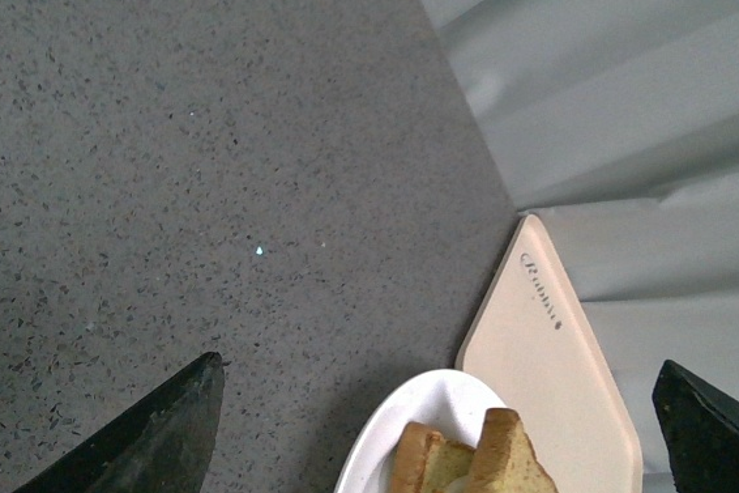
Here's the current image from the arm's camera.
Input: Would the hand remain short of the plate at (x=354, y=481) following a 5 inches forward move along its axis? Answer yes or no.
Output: no
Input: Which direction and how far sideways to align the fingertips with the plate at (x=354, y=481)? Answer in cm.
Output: 2.4 left
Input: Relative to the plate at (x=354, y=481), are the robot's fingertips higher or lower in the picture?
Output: higher
